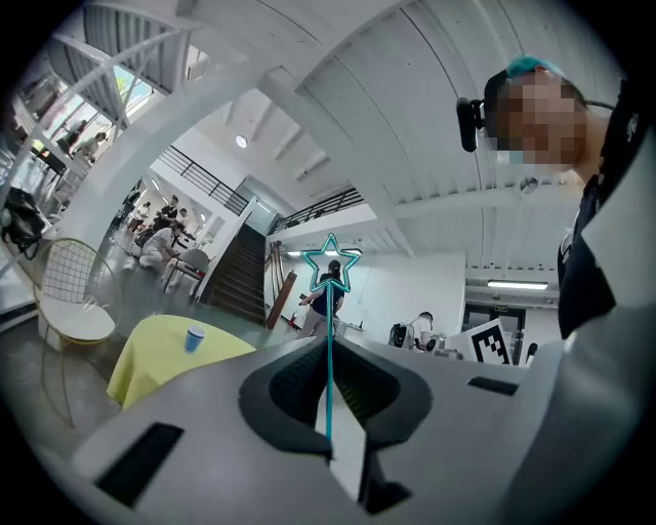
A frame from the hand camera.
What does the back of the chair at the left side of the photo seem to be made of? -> It seems to be made of thin metal wire.
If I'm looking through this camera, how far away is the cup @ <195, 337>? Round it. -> 0.4 meters, roughly.
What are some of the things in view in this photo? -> A table, chairs, stairs, railings, people and a gripper
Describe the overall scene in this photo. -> This is a wide fisheye view of a large, bright indoor space with white walls and a high white ceiling. Several people are spread around the room, including one close by at the upper right whose face is pixelated. A gripper fills the lower part of the view, with furniture and a staircase beyond it.
